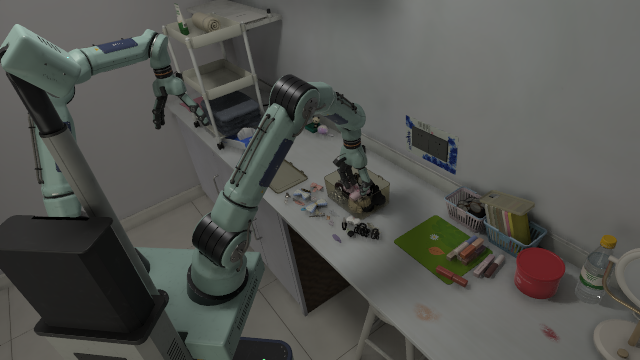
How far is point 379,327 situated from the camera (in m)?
1.991

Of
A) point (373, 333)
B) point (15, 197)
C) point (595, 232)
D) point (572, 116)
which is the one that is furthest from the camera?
point (15, 197)

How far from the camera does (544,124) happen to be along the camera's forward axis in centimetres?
111.7

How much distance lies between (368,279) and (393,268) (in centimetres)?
8.9

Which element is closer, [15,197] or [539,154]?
[539,154]

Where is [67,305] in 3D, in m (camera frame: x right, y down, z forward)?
(-0.536, 0.266, 0.872)

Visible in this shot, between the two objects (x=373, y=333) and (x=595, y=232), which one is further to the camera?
(x=373, y=333)

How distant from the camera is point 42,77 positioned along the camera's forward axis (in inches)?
27.87

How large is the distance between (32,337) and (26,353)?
0.320 ft

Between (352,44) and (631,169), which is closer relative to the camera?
(631,169)

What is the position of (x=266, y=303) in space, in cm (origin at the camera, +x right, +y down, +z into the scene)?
(-28.5, 65.8, 219.0)

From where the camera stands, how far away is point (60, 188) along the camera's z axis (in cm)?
109.1

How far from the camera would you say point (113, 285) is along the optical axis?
82.4cm

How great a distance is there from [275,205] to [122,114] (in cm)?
144.3

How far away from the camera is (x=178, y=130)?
9.038 feet

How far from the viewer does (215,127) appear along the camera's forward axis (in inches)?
77.72

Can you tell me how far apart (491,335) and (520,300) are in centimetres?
15.0

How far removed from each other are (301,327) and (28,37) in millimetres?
1714

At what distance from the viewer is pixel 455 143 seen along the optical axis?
1.422m

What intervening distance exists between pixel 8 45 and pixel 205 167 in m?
1.862

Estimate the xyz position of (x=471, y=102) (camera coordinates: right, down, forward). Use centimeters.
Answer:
(47.6, -24.4, 129.1)

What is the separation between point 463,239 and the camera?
135.2cm

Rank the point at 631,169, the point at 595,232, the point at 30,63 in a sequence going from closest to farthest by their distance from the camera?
1. the point at 30,63
2. the point at 631,169
3. the point at 595,232
